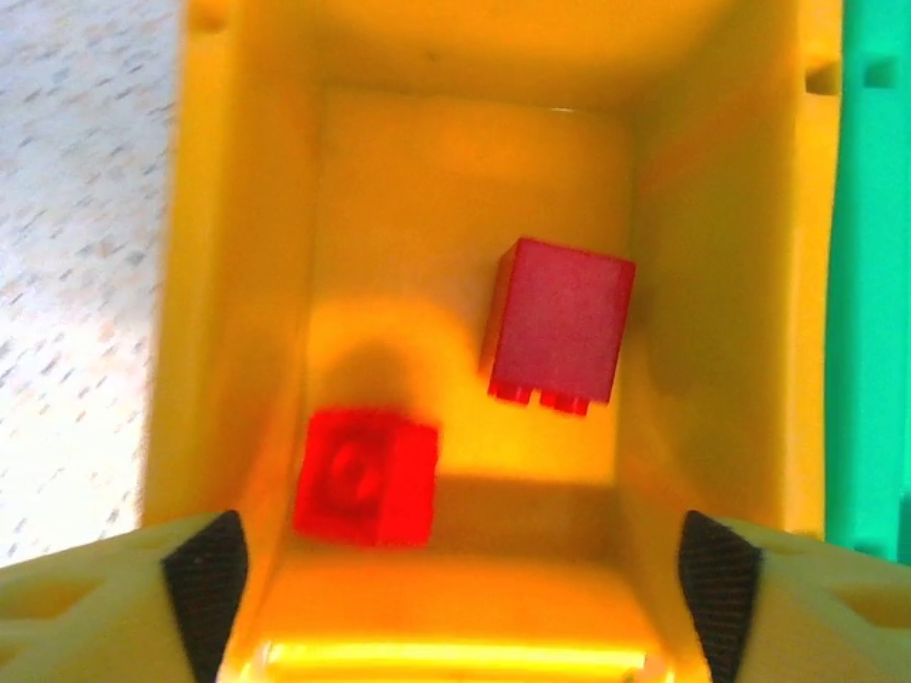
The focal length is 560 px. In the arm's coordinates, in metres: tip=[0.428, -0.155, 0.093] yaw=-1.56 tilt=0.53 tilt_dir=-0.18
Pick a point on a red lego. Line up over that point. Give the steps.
Red lego: at (365, 484)
Spot straight below the gripper: (437, 463)
Gap right in the image ≈ -0.019 m
Gap up in the image ≈ 0.002 m
Image right, in the arm's axes = (cos(yaw), sin(yaw)) = (cos(-1.56), sin(-1.56)) = (0.011, -1.000)
Image up, in the arm's axes = (-sin(yaw), cos(yaw)) = (1.000, 0.011)
Move = gap right × image right + gap up × image up = -0.019 × (0.011, -1.000) + 0.002 × (1.000, 0.011) = (0.002, 0.019) m
New position = tip + move = (0.428, -0.155) + (0.002, 0.019) = (0.430, -0.136) m
Distance to move = √(0.002² + 0.019²) = 0.019 m
Lined up before moving (within 0.02 m)? 0.019 < 0.02, so yes
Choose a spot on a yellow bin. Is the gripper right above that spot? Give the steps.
Yellow bin: at (372, 145)
Spot straight below the gripper: (437, 463)
Gap right in the image ≈ -0.020 m
Gap up in the image ≈ 0.097 m
Image right, in the arm's axes = (cos(yaw), sin(yaw)) = (cos(-1.56), sin(-1.56)) = (0.011, -1.000)
Image up, in the arm's axes = (-sin(yaw), cos(yaw)) = (1.000, 0.011)
Move = gap right × image right + gap up × image up = -0.020 × (0.011, -1.000) + 0.097 × (1.000, 0.011) = (0.097, 0.021) m
New position = tip + move = (0.428, -0.155) + (0.097, 0.021) = (0.525, -0.134) m
Distance to move = √(0.097² + 0.021²) = 0.099 m
Lined up (within 0.02 m)? 0.099 ≥ 0.02, so no
